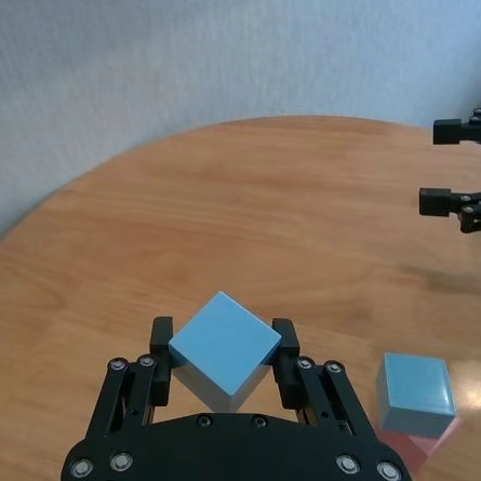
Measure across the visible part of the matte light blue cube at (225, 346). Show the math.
Actual size ≈ 4.0 cm
Edges: (191, 391), (252, 313)
Size in the image = sqrt((252 - 191)^2 + (391 - 313)^2) = 99 px
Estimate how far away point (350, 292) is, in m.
0.334
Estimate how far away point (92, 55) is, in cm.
44.3
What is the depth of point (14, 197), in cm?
45.7
